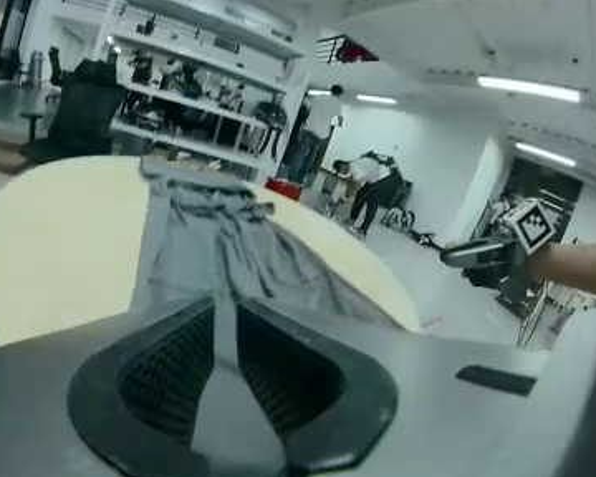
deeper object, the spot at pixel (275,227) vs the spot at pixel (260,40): The spot at pixel (260,40).
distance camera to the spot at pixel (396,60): 315.6 cm.
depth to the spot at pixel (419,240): 466.1 cm.
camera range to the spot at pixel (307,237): 73.9 cm.
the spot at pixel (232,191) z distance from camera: 74.8 cm.
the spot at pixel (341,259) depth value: 70.8 cm.
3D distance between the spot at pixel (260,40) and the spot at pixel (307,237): 222.2 cm.
